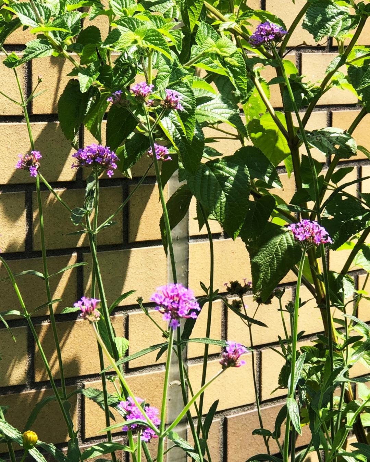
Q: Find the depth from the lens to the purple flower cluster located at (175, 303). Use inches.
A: 28.7 inches
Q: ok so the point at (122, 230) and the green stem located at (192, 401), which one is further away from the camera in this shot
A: the point at (122, 230)
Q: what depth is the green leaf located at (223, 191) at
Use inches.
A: 36.0 inches
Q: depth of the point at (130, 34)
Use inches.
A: 31.4 inches
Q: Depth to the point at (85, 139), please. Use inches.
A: 46.0 inches
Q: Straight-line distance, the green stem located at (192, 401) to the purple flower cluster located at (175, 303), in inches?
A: 3.5 inches
